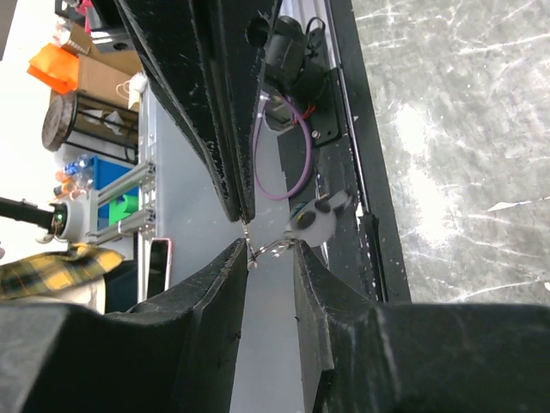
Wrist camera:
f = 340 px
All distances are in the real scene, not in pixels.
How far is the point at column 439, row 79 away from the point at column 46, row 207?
982 millimetres
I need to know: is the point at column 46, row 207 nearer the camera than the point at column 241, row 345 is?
no
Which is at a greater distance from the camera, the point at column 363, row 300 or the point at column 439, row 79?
the point at column 439, row 79
